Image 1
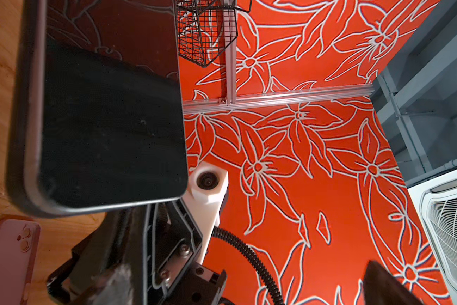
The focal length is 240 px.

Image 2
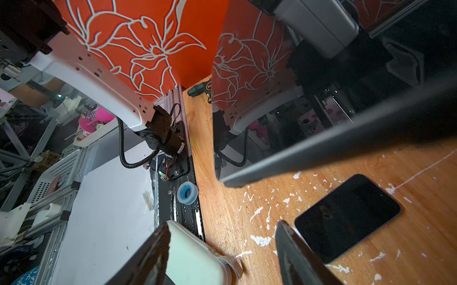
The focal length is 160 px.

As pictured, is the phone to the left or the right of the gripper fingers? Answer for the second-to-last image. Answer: Left.
